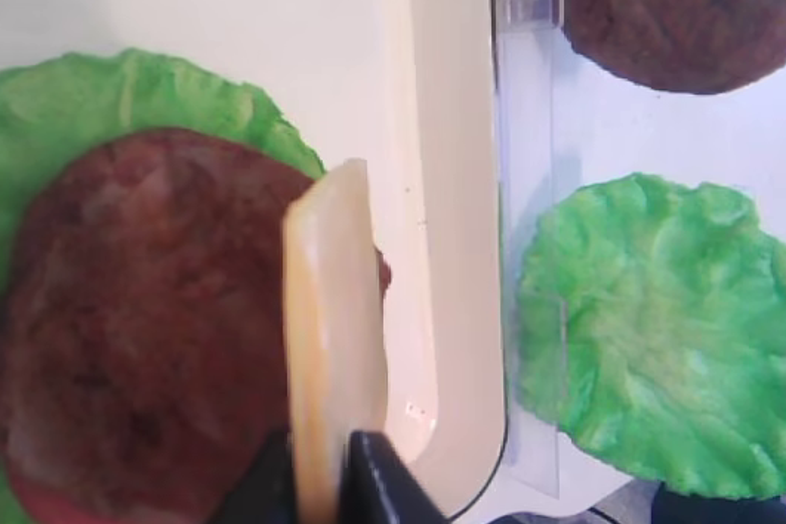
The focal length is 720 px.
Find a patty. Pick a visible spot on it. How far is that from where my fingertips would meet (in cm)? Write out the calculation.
Where the fingertips would meet: pixel (327, 460), depth ≈ 12.1 cm
Patty: pixel (133, 370), depth ≈ 15.0 cm
Forward = object depth - fingertip depth = 15.0 - 12.1 = 2.9 cm
Right of the fingertips ≈ -4.0 cm
Down from the fingertips ≈ -1.2 cm
Straight-line distance = sqrt(forward^2 + right^2 + down^2) = sqrt(2.9^2 + (-4.0)^2 + (-1.2)^2) = 5.1 cm
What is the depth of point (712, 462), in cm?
25.9
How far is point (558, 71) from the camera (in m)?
0.271
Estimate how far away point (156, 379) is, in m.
0.152
